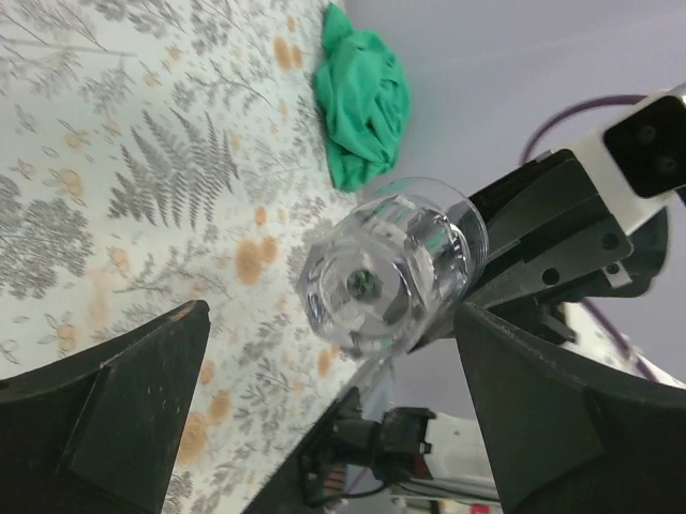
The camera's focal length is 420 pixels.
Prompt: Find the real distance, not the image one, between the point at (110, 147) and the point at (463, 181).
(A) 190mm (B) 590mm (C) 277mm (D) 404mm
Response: (B)

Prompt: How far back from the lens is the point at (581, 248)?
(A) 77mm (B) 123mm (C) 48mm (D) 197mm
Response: (D)

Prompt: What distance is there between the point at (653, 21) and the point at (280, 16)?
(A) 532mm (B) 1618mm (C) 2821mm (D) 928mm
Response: (A)

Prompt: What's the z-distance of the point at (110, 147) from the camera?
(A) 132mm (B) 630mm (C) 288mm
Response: (C)

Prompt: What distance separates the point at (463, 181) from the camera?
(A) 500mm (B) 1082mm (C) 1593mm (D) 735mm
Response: (D)

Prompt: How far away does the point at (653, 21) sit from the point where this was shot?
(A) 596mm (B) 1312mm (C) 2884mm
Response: (A)

